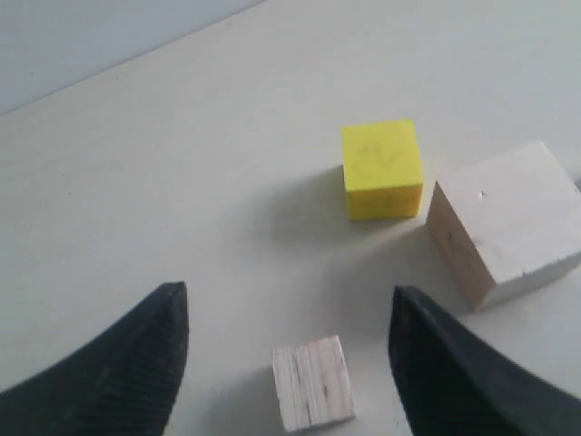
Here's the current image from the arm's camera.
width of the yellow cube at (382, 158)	0.059 m.
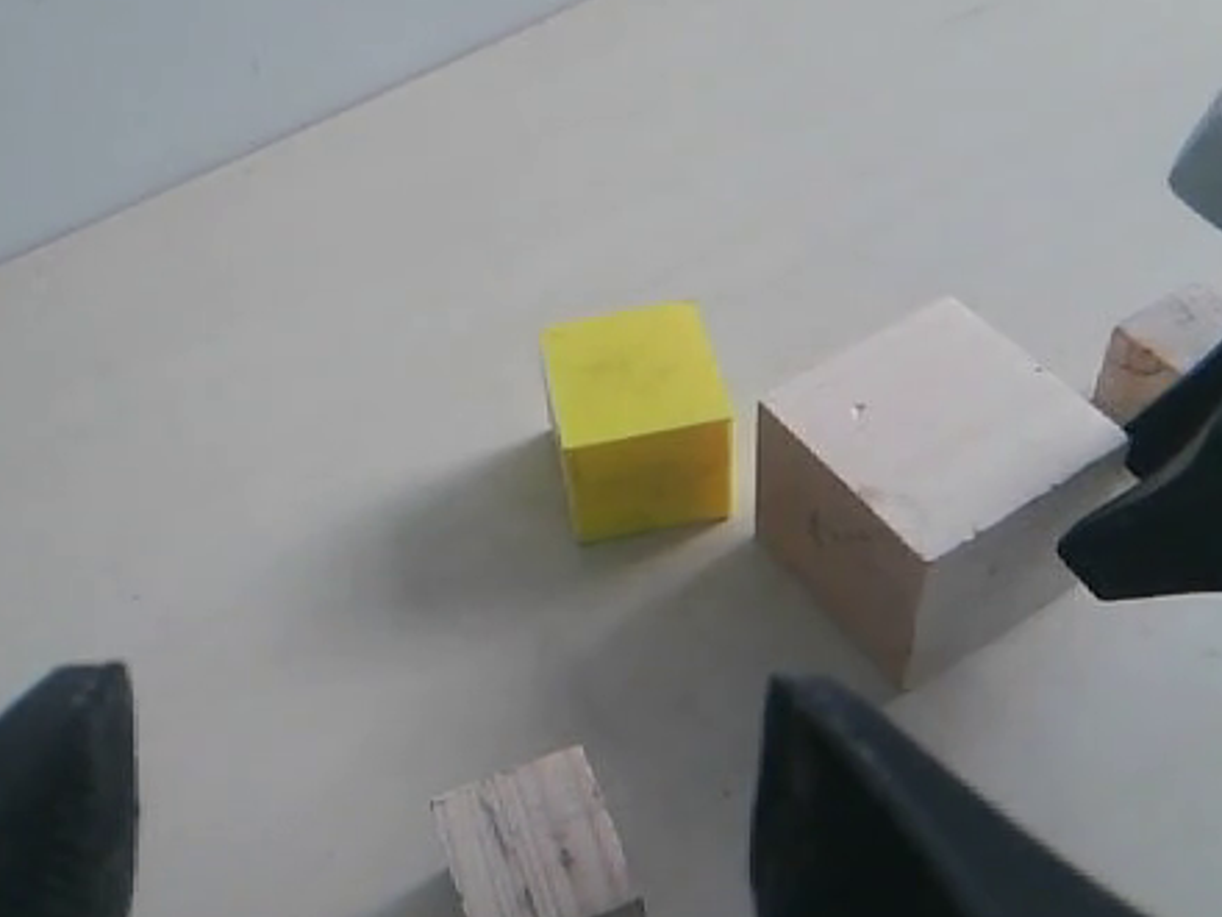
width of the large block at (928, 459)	0.108 m.
